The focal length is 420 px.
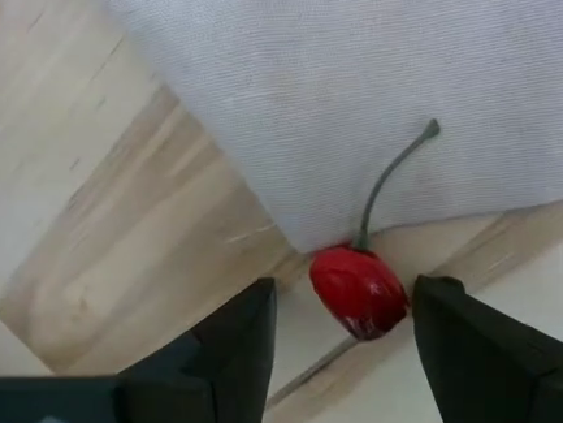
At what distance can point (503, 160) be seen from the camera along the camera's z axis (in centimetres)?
9.0

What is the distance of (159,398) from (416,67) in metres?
0.076

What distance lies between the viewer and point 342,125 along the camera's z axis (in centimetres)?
8.9

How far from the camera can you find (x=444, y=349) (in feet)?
0.274

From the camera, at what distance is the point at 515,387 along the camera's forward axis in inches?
2.36

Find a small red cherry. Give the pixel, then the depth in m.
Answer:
[359, 290], 0.093 m

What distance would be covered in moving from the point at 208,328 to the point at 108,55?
72mm

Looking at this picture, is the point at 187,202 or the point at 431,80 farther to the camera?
the point at 187,202

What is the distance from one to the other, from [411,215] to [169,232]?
61mm

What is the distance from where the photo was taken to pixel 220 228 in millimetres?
109

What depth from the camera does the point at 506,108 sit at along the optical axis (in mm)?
86

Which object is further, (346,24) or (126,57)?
(126,57)

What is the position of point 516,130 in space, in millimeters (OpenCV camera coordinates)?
(50, -17, 87)

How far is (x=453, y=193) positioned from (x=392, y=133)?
0.066ft

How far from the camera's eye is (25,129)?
112 millimetres

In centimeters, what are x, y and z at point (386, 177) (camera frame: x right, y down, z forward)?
(2.3, -0.8, 9.3)

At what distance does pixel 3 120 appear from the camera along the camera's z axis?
11.3 centimetres
